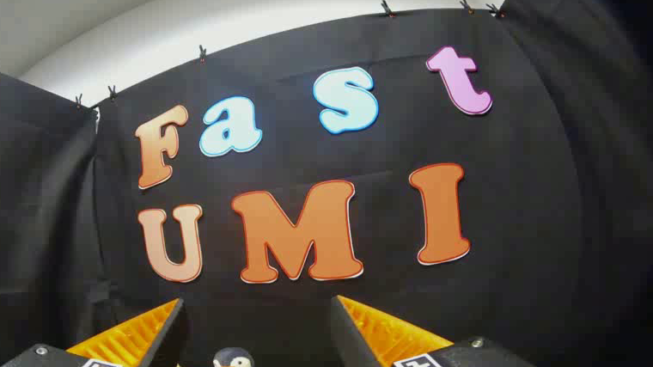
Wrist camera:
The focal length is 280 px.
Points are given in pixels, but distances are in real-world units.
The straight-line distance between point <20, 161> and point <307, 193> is 1155 mm.
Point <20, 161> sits 607 mm from the camera.
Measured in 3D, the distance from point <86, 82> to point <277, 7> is 1346 mm.
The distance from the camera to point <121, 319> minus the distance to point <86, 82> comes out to -412 mm.
